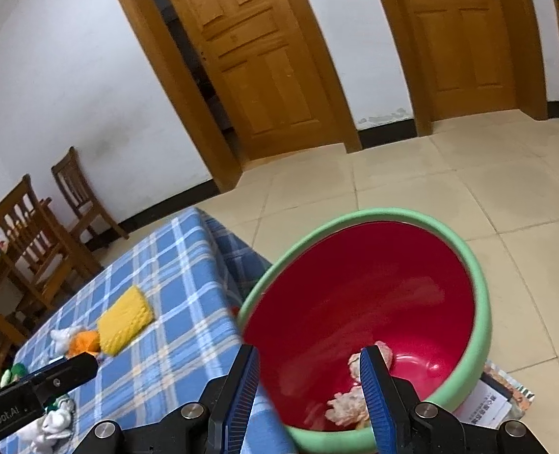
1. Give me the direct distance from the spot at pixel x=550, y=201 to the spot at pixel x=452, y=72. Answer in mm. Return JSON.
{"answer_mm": 1139}
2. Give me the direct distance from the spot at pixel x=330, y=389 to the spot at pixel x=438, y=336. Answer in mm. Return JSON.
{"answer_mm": 179}
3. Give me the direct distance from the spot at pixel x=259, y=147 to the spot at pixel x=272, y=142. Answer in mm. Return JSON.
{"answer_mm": 121}
